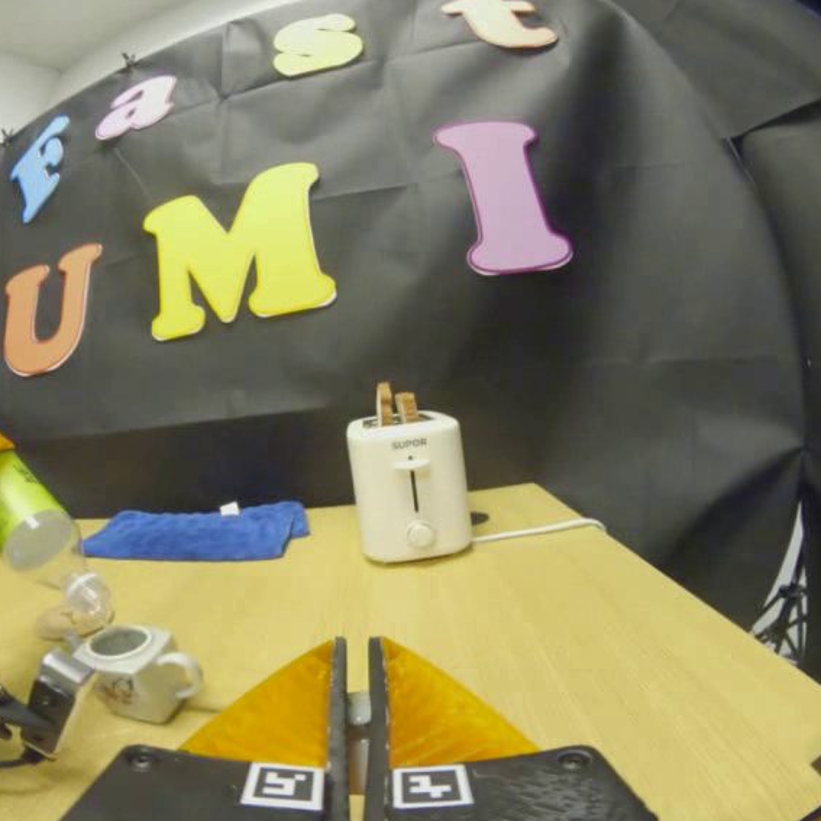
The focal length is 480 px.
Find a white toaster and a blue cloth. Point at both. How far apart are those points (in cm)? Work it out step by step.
White toaster: pixel (401, 449), depth ≈ 48.6 cm
Blue cloth: pixel (145, 536), depth ≈ 66.5 cm
Difference in the image plane ≈ 38.8 cm
Depth difference = 66.5 - 48.6 = 17.9 cm
Straight-line distance = sqrt(difference in the image plane^2 + depth difference^2) = sqrt(38.8^2 + 17.9^2) = 42.7 cm
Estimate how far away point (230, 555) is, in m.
0.591
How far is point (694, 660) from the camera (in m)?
0.229
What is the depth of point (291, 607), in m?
0.434
